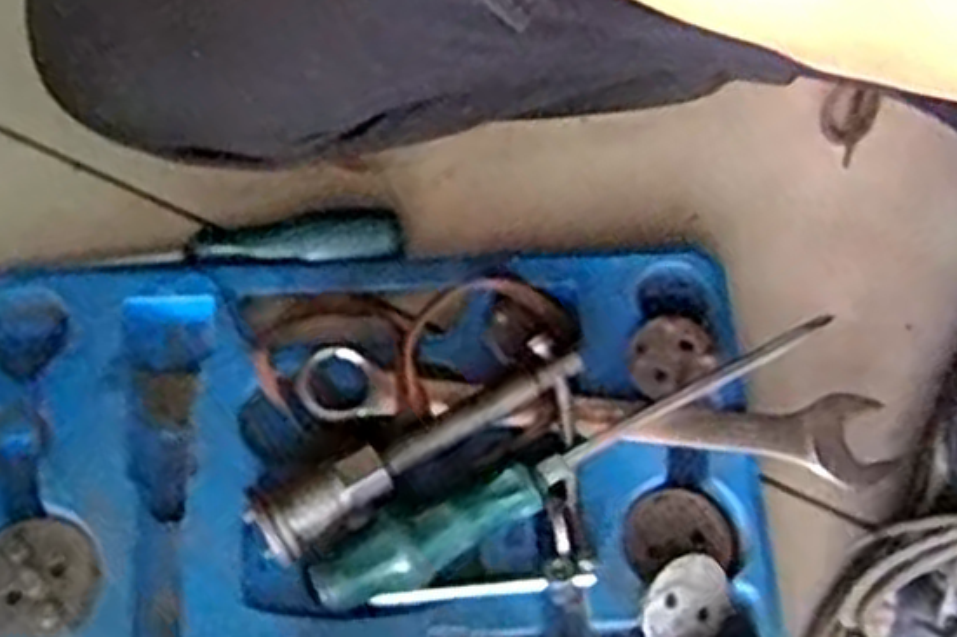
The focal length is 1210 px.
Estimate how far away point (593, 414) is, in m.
0.525
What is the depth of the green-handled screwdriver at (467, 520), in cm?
51.5
